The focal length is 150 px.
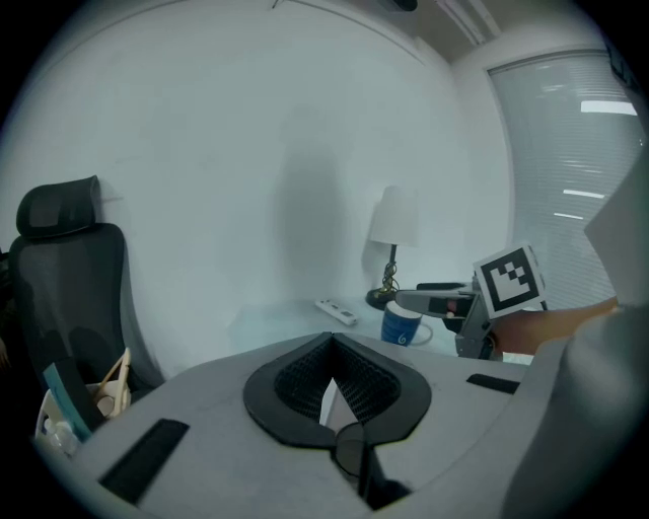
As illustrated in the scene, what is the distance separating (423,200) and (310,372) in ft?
2.377

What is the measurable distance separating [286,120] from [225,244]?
0.384 meters

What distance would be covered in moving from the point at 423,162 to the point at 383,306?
62.2 cm

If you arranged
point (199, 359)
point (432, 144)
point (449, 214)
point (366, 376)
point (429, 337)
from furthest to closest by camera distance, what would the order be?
point (449, 214)
point (432, 144)
point (199, 359)
point (429, 337)
point (366, 376)

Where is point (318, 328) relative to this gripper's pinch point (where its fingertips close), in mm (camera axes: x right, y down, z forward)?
(-29, 112, 234)

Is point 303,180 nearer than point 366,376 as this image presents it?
No

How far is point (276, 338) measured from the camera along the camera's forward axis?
296mm

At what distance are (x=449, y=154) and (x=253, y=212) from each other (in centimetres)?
98.6

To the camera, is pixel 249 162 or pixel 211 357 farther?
pixel 211 357

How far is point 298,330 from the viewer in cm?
32.9

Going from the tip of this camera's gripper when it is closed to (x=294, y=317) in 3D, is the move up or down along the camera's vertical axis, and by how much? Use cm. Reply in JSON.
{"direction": "down", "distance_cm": 9.9}

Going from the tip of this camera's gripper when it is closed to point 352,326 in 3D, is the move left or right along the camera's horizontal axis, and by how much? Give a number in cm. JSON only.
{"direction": "right", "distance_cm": 5.3}

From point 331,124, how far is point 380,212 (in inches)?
12.40

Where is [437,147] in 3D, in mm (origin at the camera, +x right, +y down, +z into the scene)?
(537, -550, 555)

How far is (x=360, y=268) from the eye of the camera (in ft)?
1.718

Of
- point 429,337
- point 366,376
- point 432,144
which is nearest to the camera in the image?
point 366,376

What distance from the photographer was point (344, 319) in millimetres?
363

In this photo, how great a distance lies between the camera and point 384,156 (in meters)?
0.465

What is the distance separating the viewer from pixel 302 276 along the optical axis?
1.483ft

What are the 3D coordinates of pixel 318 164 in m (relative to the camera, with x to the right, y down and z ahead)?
(-0.026, -0.271, 0.397)

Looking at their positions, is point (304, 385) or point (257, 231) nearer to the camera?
point (304, 385)

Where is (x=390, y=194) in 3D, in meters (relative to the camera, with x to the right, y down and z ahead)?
(0.184, -0.192, 0.411)

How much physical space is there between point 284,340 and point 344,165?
19.50 inches

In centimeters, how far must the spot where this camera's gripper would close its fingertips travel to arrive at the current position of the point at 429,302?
13.9

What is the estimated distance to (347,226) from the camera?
18.59 inches

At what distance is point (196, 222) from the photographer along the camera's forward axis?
0.315 m

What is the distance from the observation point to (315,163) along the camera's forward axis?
39.4 centimetres
